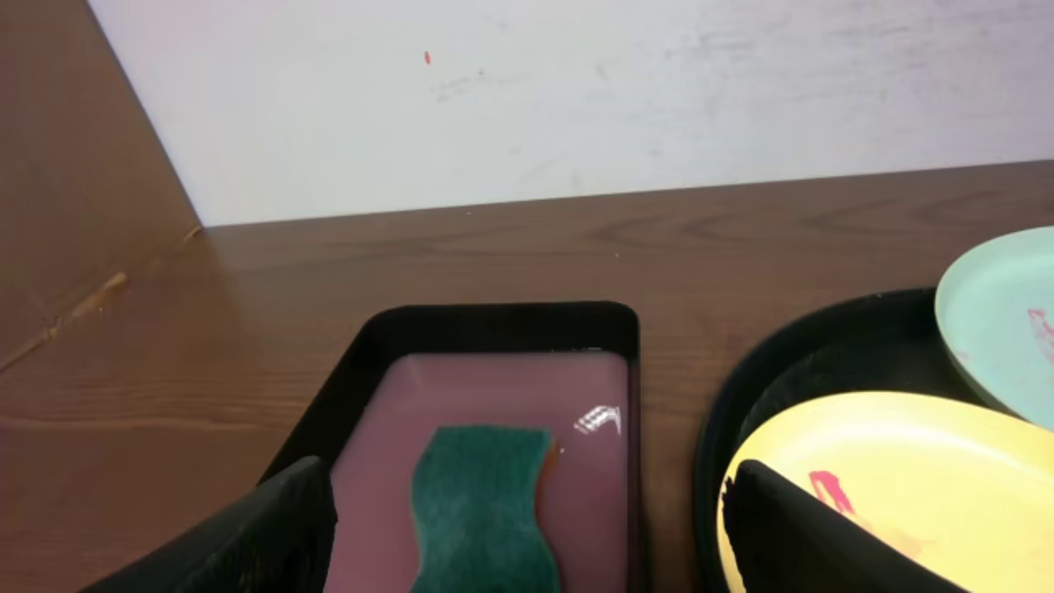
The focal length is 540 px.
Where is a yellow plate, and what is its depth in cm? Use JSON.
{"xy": [928, 466], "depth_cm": 25.8}
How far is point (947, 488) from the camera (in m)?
0.248
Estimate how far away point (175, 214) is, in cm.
64.7
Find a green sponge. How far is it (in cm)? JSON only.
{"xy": [478, 475], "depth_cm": 26.4}
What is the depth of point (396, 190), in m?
0.623
